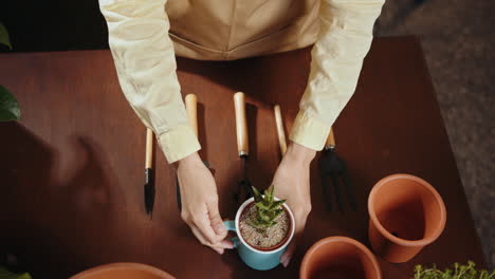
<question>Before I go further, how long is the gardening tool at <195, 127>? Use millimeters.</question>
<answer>227</answer>
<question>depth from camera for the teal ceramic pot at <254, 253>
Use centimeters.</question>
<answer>106.4</answer>
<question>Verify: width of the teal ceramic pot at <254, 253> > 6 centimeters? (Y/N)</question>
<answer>Y</answer>
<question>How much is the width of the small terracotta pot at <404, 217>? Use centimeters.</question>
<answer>13.1</answer>
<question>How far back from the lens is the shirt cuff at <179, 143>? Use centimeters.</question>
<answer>118.3</answer>
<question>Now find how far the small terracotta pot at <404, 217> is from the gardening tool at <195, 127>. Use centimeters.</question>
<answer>42.1</answer>
